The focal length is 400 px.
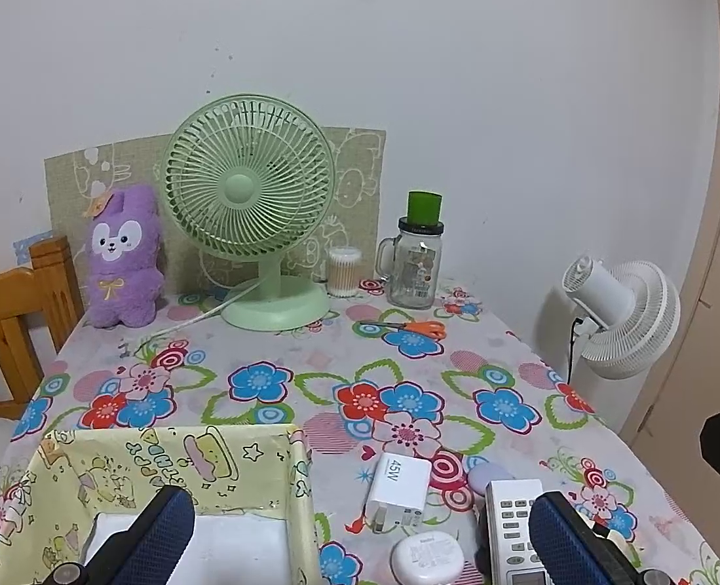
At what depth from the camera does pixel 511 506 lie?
0.250m

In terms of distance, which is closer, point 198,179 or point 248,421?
point 248,421

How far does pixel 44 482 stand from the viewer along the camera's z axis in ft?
0.609

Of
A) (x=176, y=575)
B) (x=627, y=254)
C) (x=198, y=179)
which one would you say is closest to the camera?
(x=176, y=575)

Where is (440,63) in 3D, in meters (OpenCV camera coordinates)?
(0.141, -0.423, 0.640)

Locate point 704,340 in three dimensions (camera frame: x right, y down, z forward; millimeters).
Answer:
(1079, 83, 918)

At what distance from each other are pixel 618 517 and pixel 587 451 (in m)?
0.094

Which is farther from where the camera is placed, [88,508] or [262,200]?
[262,200]

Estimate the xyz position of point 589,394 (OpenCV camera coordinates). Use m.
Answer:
(0.760, 0.305, 1.146)

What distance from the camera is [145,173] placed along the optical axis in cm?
58.3

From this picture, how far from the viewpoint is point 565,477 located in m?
0.331

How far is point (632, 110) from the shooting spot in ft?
2.485

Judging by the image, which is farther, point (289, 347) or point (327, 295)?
point (327, 295)

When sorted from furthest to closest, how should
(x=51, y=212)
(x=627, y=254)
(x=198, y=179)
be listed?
(x=627, y=254)
(x=51, y=212)
(x=198, y=179)

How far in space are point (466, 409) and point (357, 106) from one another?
516 millimetres

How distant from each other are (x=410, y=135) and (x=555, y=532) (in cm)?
70.0

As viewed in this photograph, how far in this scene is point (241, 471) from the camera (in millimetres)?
249

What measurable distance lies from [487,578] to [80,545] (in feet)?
1.032

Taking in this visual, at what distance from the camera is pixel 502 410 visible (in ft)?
1.401

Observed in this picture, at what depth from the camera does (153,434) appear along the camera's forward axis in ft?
0.757

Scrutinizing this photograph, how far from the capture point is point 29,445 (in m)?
0.311

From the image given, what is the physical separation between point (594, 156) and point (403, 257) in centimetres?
56.8

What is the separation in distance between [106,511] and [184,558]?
80mm
